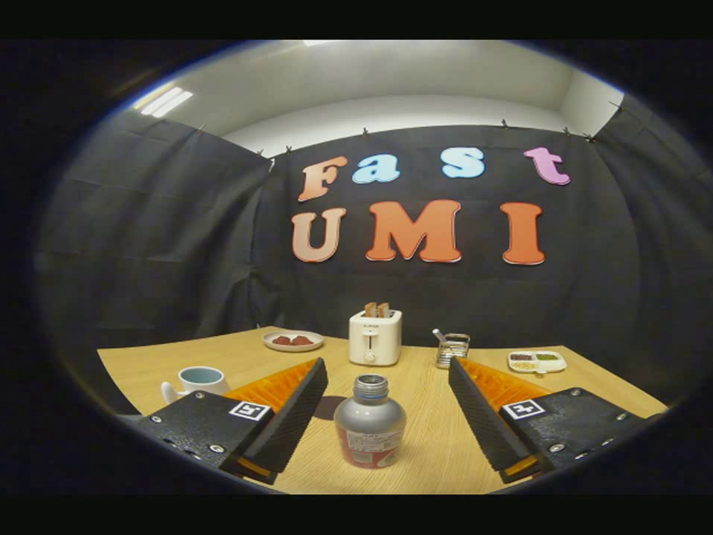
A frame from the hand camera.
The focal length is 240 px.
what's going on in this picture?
a two-jawed gripper reaches over a wooden table set with breakfast-type items, with dark curtains and big colorful letters behind it.
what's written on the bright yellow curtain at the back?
the curtain is actually black, and the letters on it spell "fast umi".
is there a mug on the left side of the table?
yes, there is
Compute the norm of the vector from the bottle @ (370, 421) to the white toaster @ (375, 336). Reply in plain English.
About 419 mm, straight-line.
Depth estimate for the bottle @ (370, 421), please. Reply in plain English.
Roughly 171 mm.
I want to know how far the spot at pixel (333, 427) is from the camera. Reply in plain English.
I'd say 301 mm.
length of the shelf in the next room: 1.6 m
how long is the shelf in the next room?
1.6 m
